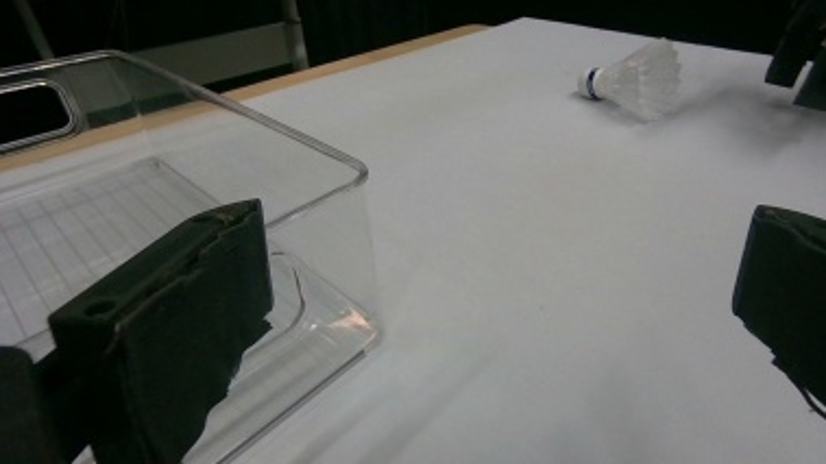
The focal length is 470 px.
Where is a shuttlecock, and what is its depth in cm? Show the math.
Position in the image: (637, 77)
Edges: (621, 58), (649, 120)
Size in pixels = √((649 - 621)² + (120 - 58)²) = 68 px
Physical size ≈ 5.5 cm
Depth = focal length × physical size / size in pixels = 470 × 5.5 / 68 = 38.0 cm
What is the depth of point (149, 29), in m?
1.472
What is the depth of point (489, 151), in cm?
34.2
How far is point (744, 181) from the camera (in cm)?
30.3
